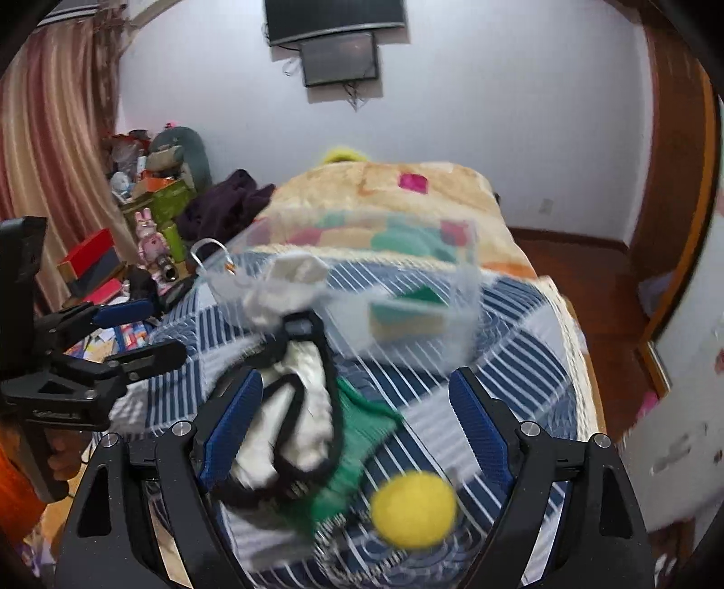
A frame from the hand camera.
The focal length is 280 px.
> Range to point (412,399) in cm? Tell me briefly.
20.5 centimeters from the camera.
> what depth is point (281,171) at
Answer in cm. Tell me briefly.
153.5 centimeters.
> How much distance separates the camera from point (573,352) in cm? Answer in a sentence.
It's 21.2 centimeters away.
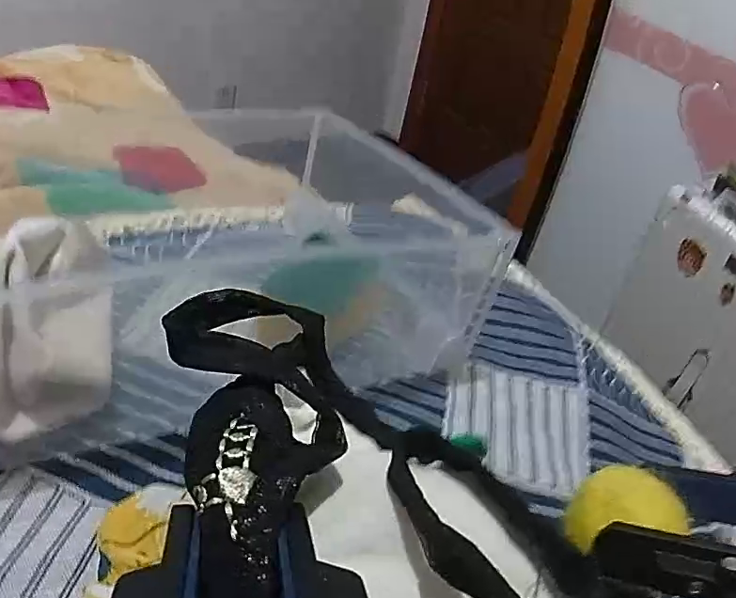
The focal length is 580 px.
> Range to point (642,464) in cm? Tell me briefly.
25.8 centimeters from the camera.
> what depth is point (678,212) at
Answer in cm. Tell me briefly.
76.3 centimeters.
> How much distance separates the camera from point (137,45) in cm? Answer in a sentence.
It's 148.2 centimeters away.
